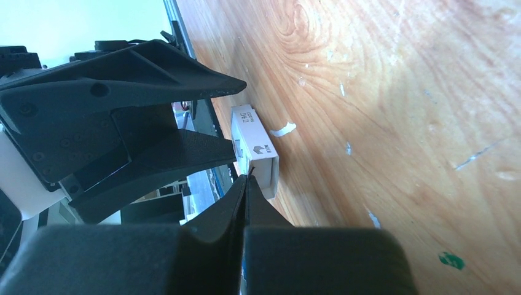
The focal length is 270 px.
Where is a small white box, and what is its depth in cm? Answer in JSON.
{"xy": [255, 153], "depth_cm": 14.2}
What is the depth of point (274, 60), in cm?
13.9
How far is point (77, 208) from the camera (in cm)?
16.2
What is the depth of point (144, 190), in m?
0.182
